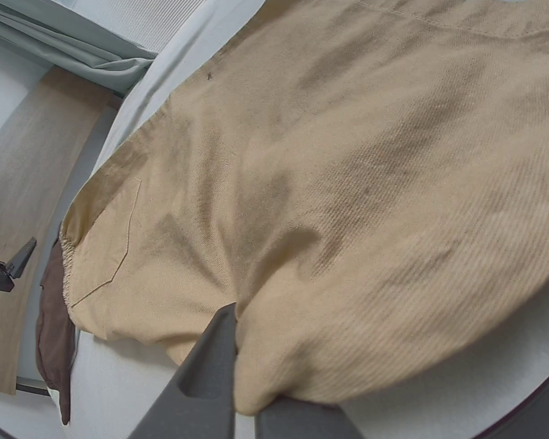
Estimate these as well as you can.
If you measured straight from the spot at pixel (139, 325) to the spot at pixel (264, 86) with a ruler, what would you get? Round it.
approximately 22 cm

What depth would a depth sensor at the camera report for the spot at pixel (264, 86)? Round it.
approximately 16 cm

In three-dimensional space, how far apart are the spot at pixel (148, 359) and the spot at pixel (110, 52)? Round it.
approximately 132 cm

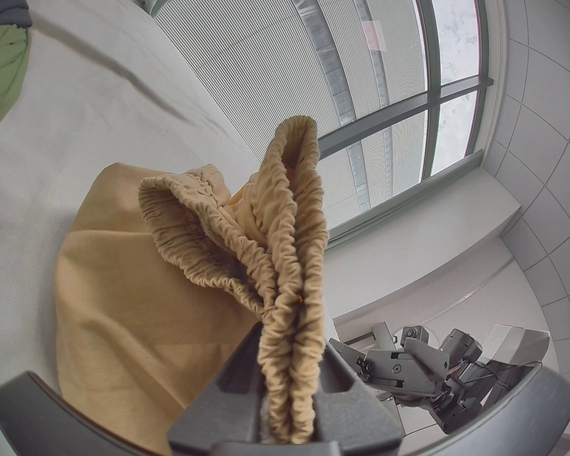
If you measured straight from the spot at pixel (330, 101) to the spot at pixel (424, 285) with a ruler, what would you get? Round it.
approximately 228 cm

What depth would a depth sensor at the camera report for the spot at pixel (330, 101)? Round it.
approximately 110 cm

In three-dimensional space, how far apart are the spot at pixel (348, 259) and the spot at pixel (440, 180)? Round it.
approximately 143 cm

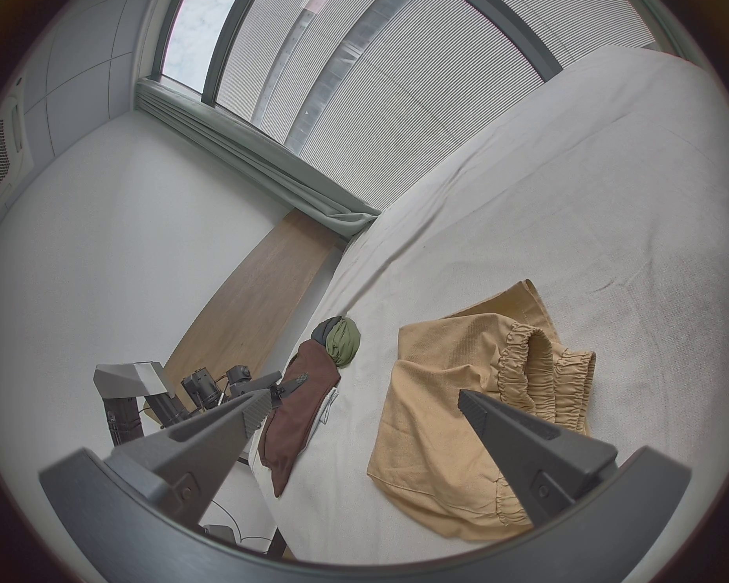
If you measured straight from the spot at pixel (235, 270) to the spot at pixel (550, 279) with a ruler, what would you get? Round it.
approximately 120 cm

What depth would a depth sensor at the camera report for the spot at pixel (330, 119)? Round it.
approximately 94 cm

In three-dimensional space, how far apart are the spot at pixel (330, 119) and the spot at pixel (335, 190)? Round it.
approximately 43 cm

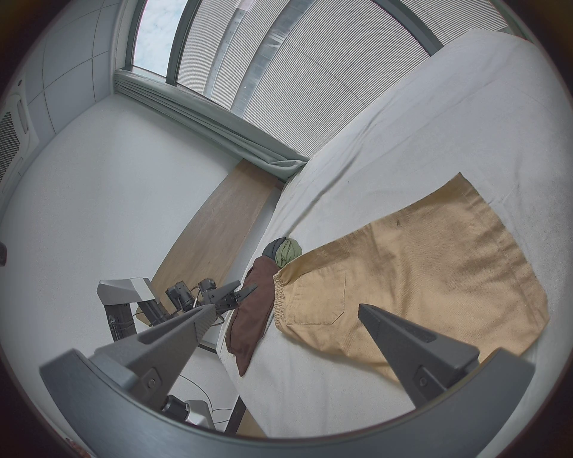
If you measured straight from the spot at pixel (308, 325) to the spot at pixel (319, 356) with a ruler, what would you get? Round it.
approximately 6 cm

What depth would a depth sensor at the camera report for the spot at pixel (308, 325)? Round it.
approximately 26 cm

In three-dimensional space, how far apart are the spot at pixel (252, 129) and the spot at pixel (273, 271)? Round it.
approximately 111 cm

